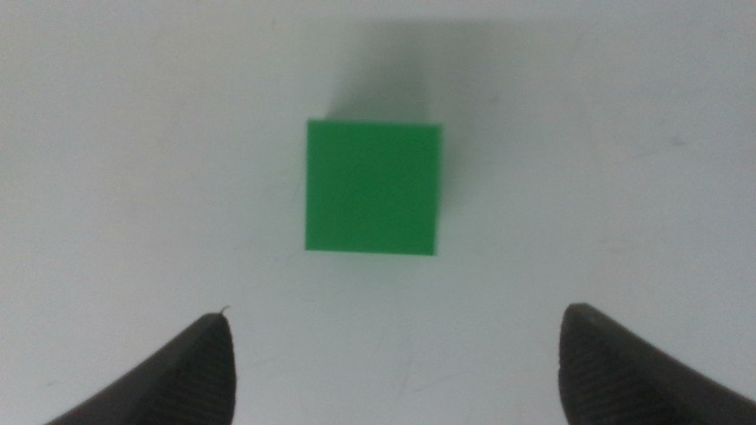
The straight-line distance between the gripper tips and the green cube is 9.2 centimetres.
